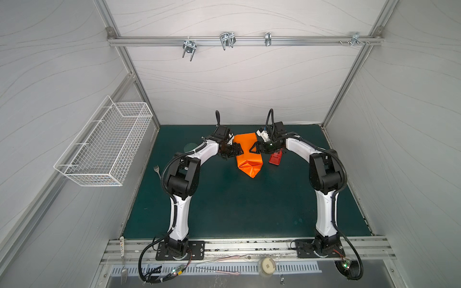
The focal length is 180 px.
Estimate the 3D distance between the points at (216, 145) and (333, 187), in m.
0.455
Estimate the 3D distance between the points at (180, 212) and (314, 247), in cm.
57.3
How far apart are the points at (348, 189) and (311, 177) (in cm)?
49.3
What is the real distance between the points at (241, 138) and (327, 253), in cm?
68.0
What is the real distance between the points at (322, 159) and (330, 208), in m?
0.171
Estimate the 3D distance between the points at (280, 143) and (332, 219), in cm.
34.7
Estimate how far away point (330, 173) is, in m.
0.592
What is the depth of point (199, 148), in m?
0.642
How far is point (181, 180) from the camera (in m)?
0.564
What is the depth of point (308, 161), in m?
0.602
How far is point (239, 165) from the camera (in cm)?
96.3
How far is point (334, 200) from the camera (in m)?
0.596
